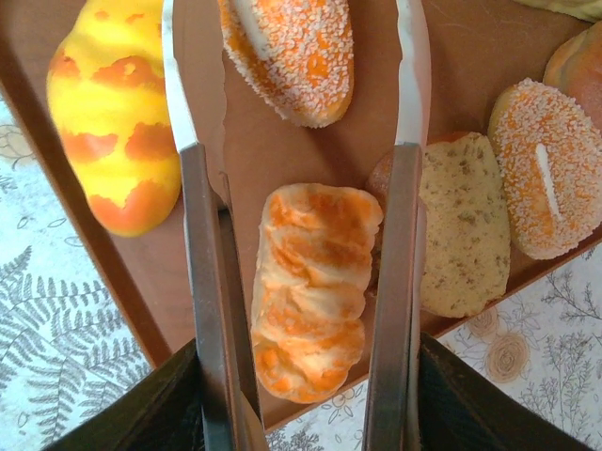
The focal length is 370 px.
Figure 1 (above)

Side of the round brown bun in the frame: right.
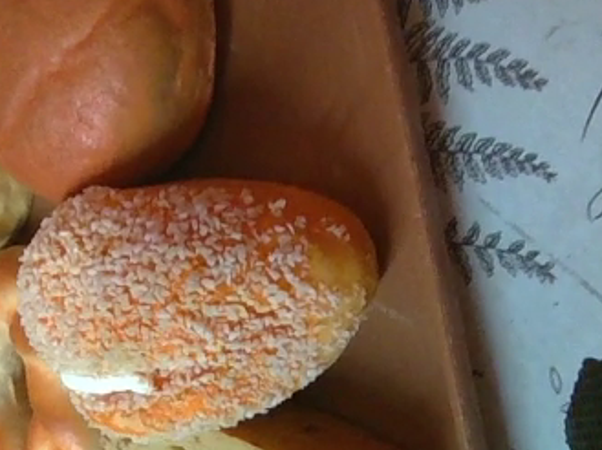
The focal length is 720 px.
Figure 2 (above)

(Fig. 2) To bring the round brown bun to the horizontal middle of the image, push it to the right.
